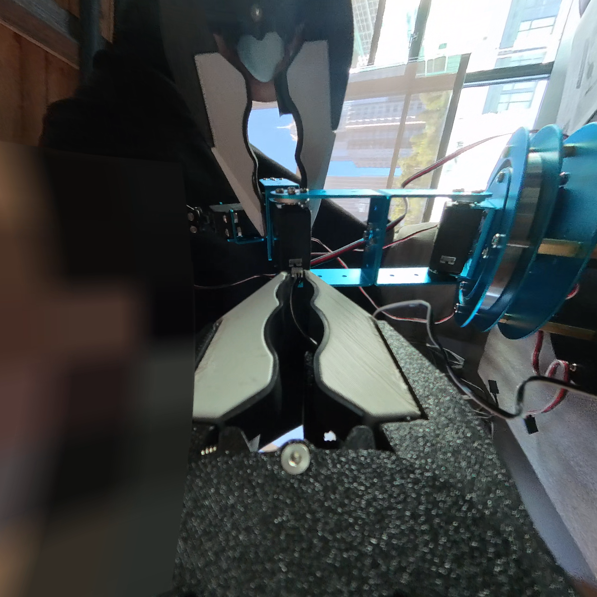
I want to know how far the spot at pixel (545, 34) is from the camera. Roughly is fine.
Somewhere near 151 centimetres.
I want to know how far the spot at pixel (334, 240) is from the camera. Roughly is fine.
Somewhere near 33 centimetres.
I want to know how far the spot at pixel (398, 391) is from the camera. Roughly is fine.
Somewhere near 7 centimetres.
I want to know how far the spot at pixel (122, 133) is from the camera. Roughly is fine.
Somewhere near 22 centimetres.
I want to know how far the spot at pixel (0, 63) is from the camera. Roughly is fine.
Somewhere near 158 centimetres.
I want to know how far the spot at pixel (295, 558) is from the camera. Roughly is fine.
Somewhere near 4 centimetres.
